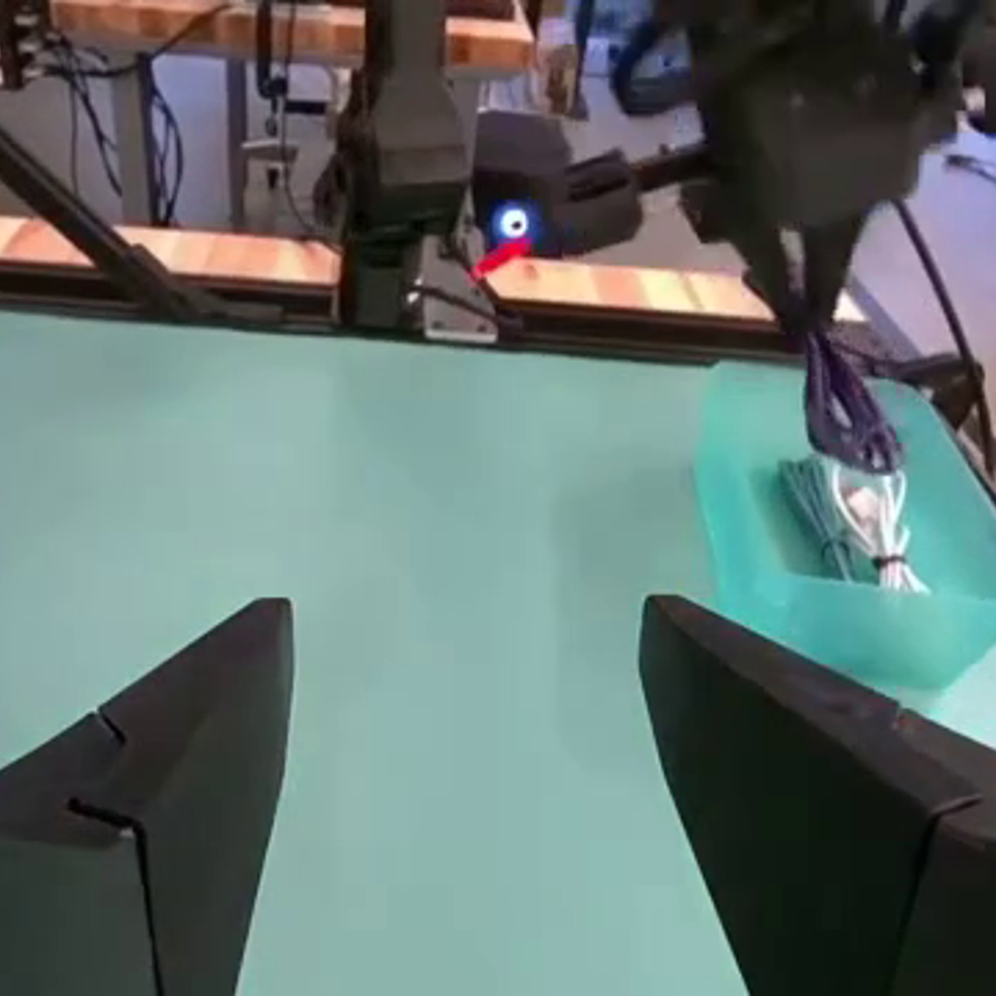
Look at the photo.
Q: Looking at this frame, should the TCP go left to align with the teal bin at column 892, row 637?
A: no
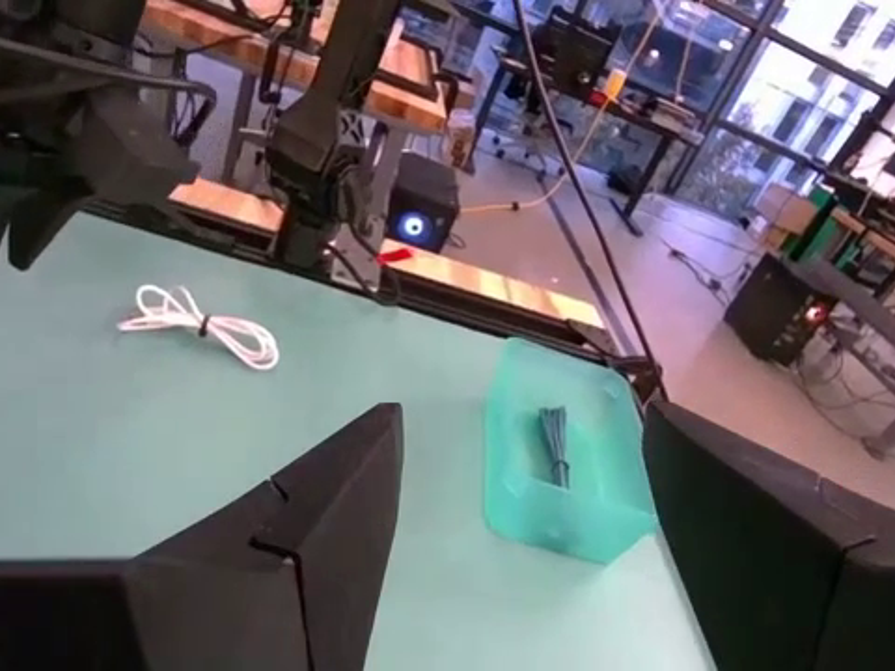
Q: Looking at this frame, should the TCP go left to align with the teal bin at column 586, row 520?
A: no
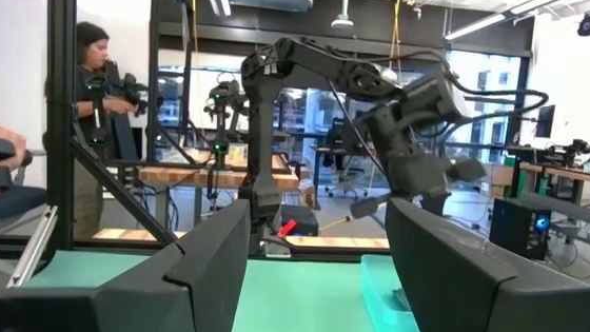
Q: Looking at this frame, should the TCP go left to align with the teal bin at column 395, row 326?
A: no
